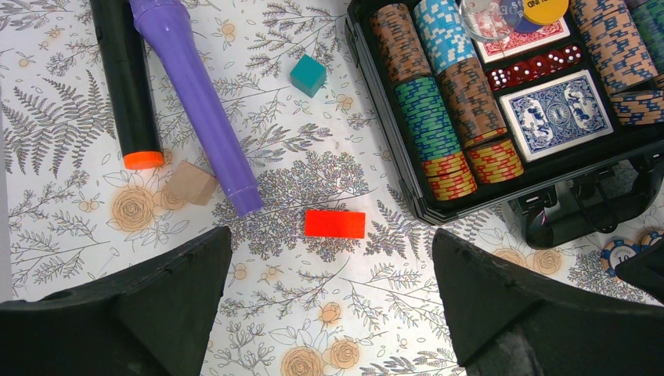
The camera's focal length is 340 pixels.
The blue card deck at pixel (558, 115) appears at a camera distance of 0.310 metres.
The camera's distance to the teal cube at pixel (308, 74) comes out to 0.312 metres.
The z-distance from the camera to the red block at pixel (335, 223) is 0.308 metres.
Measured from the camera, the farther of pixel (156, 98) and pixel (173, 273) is pixel (156, 98).
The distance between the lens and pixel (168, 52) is 0.298 metres.
